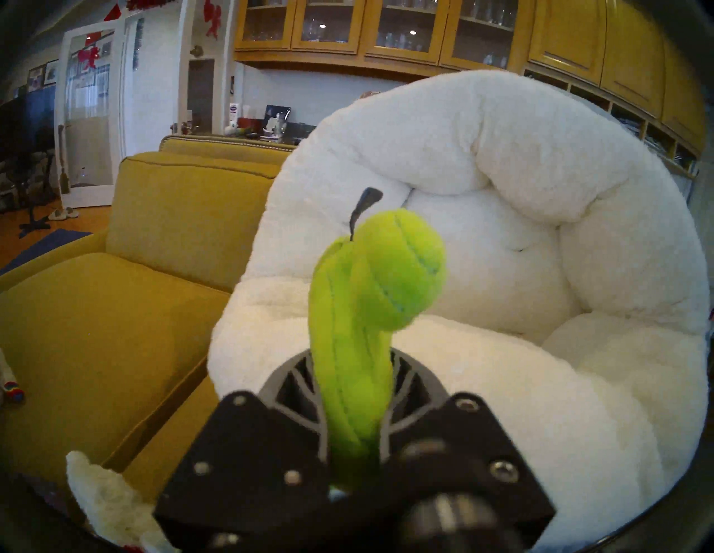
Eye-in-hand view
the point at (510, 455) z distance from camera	2.3 inches
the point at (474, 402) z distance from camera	3.1 inches
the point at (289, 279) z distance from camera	13.3 inches
